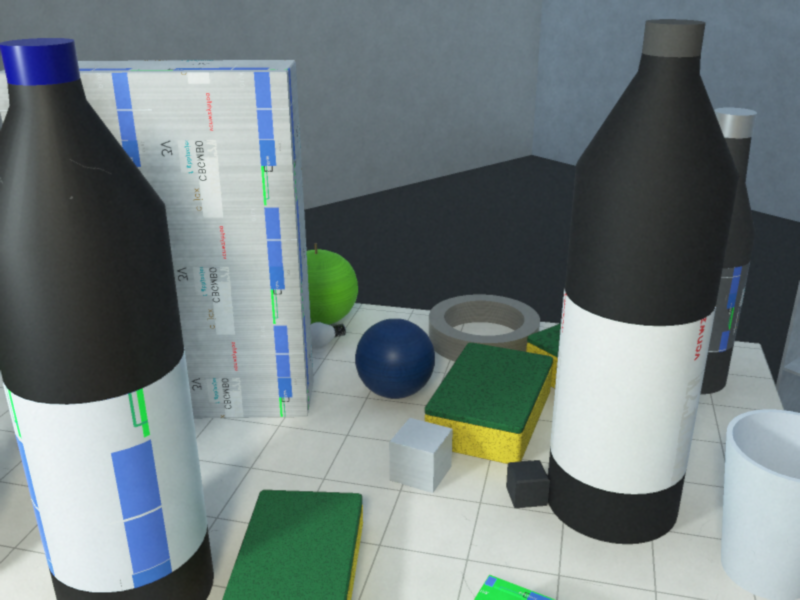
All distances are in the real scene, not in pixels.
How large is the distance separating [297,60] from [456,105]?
0.99 m

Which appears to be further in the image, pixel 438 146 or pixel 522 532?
pixel 438 146

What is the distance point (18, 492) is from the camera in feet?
1.81

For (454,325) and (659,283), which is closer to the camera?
(659,283)

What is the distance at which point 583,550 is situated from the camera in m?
0.50

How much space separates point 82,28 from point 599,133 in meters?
2.77

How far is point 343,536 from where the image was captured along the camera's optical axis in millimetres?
475

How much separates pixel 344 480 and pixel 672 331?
253 millimetres

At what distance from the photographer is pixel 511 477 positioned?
1.761ft

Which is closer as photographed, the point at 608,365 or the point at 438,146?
the point at 608,365

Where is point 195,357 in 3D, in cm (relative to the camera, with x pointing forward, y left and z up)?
(61.3, 15.8, -4.5)

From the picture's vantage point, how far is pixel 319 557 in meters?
0.46

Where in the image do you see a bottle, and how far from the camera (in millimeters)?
[640, 296], 433 millimeters

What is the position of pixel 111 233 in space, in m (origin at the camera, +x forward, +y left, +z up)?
(0.346, 0.126, 0.029)

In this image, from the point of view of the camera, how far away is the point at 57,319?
34.9 centimetres

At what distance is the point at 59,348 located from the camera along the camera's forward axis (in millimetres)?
355

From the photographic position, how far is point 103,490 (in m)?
0.39
